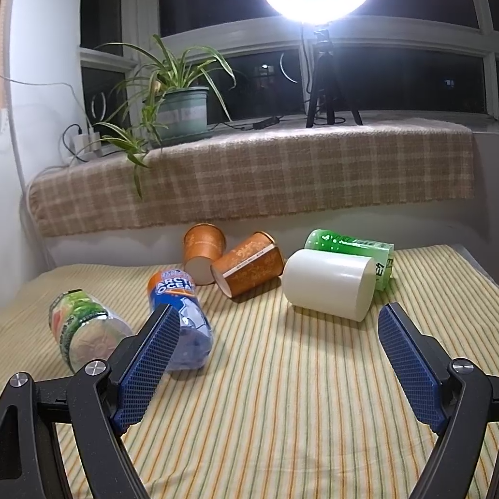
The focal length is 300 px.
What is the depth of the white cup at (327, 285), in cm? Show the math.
Actual span: about 7.1 cm
Opposite edges: (321, 312), (335, 252)
Apparent span = sqrt((335 - 321)^2 + (312 - 252)^2) = 62 px
Distance = focal length * actual span / apparent span = 300 * 7.1 / 62 = 34.4 cm
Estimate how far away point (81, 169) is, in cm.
50.9
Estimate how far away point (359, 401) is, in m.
0.23
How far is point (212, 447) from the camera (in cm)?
19.4
